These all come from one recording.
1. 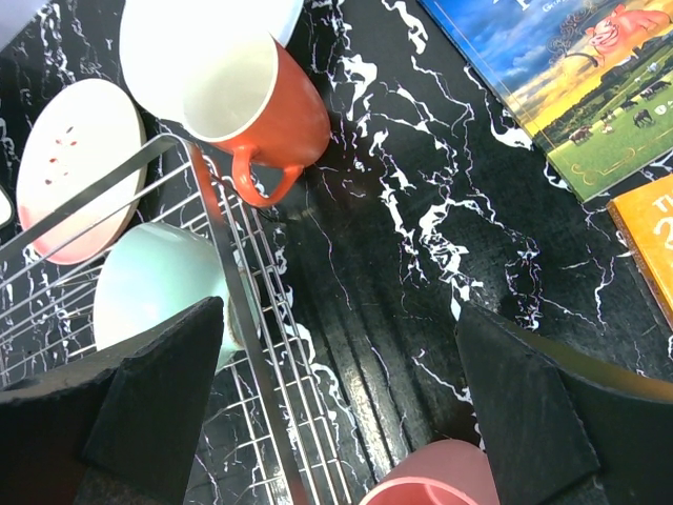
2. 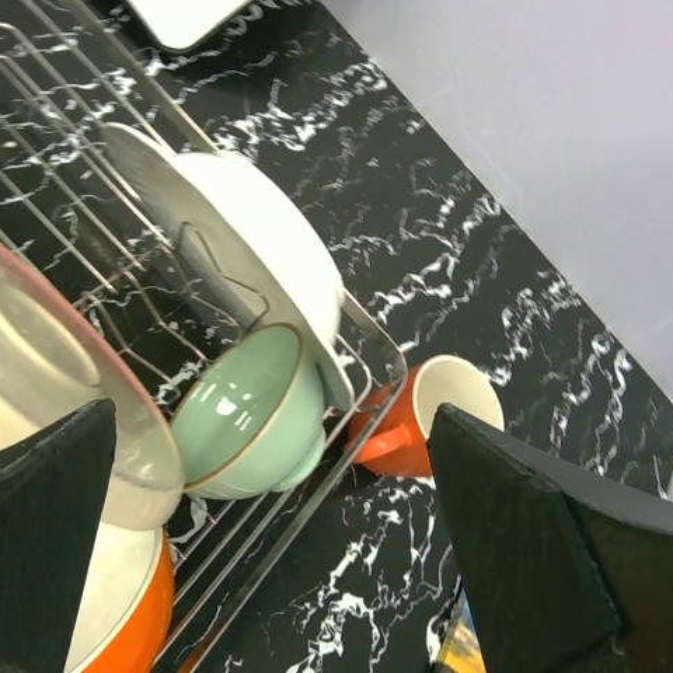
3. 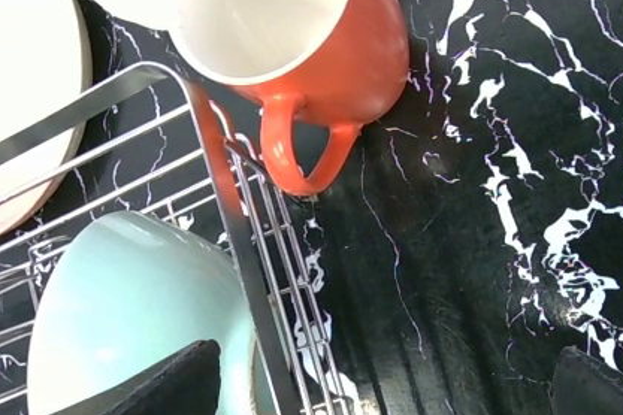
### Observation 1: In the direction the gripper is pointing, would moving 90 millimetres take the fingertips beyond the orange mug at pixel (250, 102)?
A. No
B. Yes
A

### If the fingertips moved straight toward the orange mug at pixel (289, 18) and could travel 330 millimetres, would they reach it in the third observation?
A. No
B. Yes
B

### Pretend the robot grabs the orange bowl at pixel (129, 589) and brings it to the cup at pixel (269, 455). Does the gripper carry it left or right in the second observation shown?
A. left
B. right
B

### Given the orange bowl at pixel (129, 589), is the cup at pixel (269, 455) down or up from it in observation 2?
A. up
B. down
A

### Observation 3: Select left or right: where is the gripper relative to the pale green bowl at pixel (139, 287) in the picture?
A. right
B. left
A

